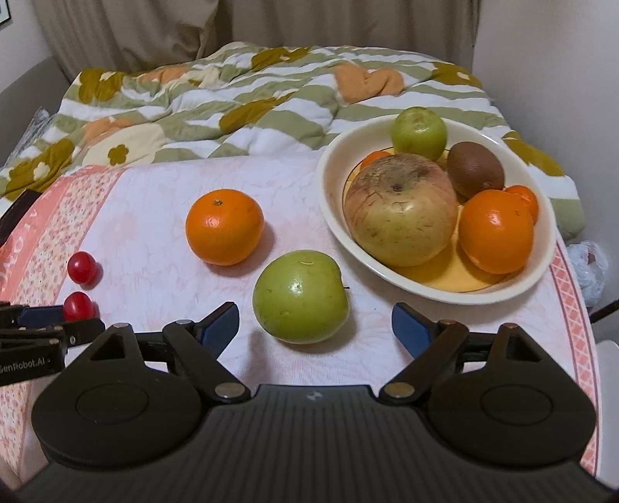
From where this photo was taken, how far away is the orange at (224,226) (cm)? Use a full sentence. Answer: Looking through the camera, the orange at (224,226) is about 18.4cm away.
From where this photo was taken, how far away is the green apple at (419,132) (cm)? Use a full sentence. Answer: Looking through the camera, the green apple at (419,132) is about 22.1cm away.
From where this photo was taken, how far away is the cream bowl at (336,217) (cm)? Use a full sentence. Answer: Looking through the camera, the cream bowl at (336,217) is about 18.9cm away.
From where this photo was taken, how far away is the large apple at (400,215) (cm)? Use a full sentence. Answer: Looking through the camera, the large apple at (400,215) is about 14.9cm away.
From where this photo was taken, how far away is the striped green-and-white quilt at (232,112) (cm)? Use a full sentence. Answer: Looking through the camera, the striped green-and-white quilt at (232,112) is about 67.0cm away.
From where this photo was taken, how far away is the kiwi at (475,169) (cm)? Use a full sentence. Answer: Looking through the camera, the kiwi at (475,169) is about 19.9cm away.
